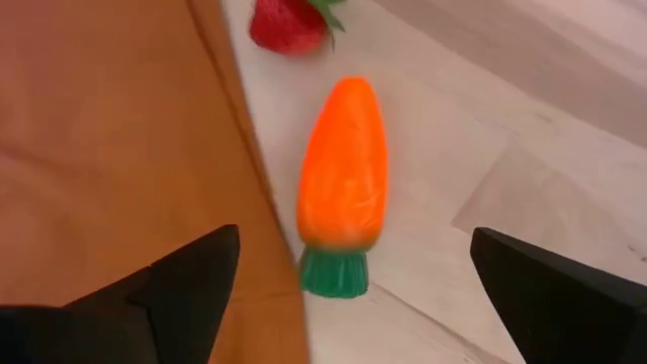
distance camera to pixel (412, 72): 0.150 m
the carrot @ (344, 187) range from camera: 0.124 m
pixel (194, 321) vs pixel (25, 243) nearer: pixel (194, 321)
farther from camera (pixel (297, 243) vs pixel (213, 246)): pixel (297, 243)
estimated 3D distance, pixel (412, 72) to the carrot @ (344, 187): 0.067 m
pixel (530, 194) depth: 0.153 m
